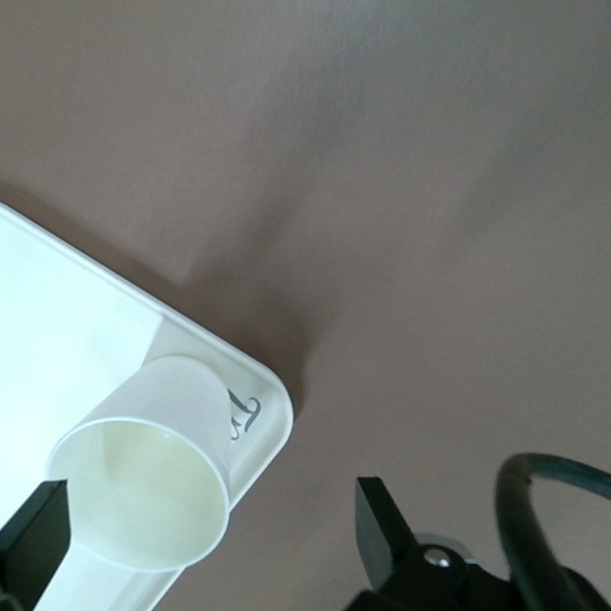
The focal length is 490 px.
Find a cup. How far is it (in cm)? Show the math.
Location: (163, 522)
Endpoints: (138, 371), (138, 569)
Size in pixels = 569 - 371 = 198 px
Real size ≈ 8.5 cm
Depth = focal length × real size / size in pixels = 490 × 8.5 / 198 = 21.0 cm
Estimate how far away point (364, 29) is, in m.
0.212
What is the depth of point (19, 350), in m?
0.274
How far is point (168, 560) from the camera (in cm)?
20.0
